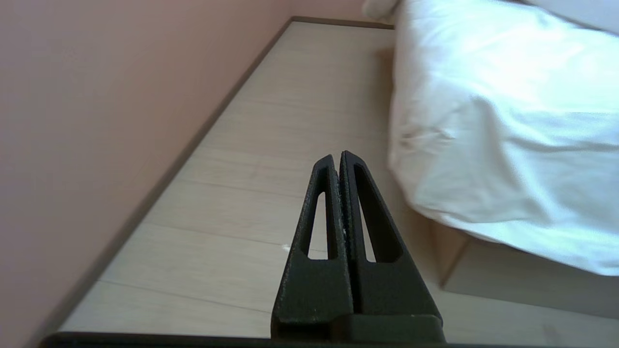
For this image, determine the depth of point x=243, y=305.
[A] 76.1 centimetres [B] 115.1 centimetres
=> [A]
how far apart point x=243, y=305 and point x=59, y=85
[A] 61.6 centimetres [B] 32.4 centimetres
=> [A]
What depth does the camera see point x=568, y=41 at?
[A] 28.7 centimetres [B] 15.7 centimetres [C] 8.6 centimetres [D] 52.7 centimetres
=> [D]
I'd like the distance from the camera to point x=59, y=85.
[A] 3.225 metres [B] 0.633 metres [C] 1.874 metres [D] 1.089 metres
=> [B]
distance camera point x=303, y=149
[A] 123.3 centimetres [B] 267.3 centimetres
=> [A]
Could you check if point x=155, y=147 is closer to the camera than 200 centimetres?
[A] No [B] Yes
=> [B]
